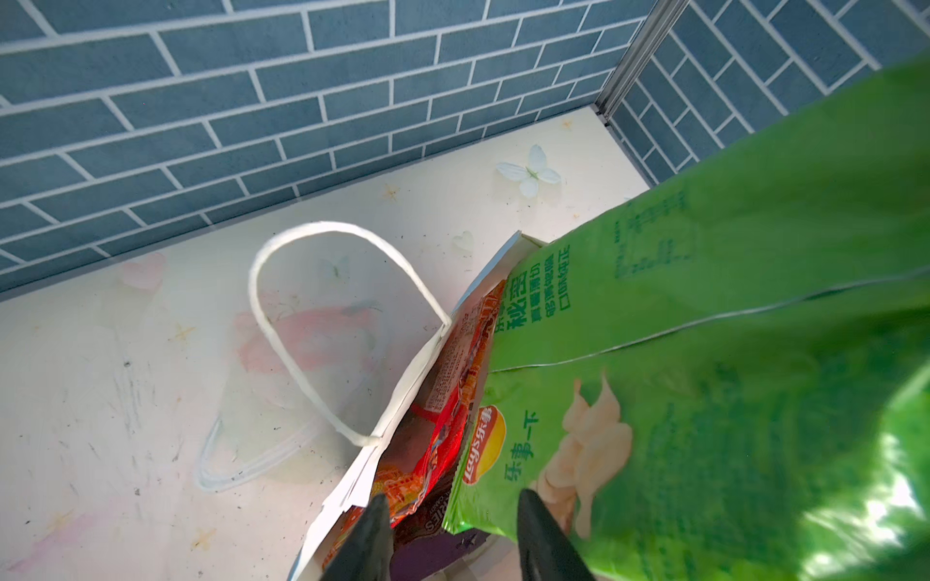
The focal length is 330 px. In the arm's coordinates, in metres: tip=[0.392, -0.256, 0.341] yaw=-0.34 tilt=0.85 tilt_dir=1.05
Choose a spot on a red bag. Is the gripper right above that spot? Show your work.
Red bag: pixel (452, 381)
Where the gripper would land: (412, 465)
Offset right in the image ≈ 0.027 m
Offset up in the image ≈ 0.054 m
Image right, in the arm's axes = (cos(yaw), sin(yaw)) = (cos(-0.34), sin(-0.34)) = (0.943, -0.333)
Image up, in the arm's axes = (-sin(yaw), cos(yaw)) = (0.333, 0.943)
Move = offset right · image right + offset up · image up = 0.027 · (0.943, -0.333) + 0.054 · (0.333, 0.943) = (0.043, 0.042) m
New position = tip + move = (0.392, -0.256) + (0.043, 0.042) = (0.435, -0.214) m
Distance to move = √(0.043² + 0.042²) = 0.060 m
Lined up (within 0.02 m)? 0.060 ≥ 0.02, so no
